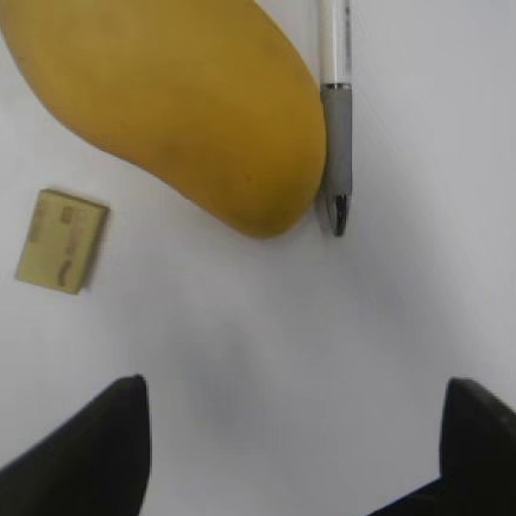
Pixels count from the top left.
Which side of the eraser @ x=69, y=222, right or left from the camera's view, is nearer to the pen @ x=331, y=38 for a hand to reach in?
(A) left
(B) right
B
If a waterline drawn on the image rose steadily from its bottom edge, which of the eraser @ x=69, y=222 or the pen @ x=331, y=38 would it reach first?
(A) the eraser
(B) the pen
A
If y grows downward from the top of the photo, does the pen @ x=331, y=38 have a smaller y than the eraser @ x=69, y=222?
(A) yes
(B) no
A
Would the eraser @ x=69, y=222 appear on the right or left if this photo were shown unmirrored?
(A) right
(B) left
B
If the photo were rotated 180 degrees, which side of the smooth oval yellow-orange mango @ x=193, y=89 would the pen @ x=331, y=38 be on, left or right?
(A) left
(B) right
A
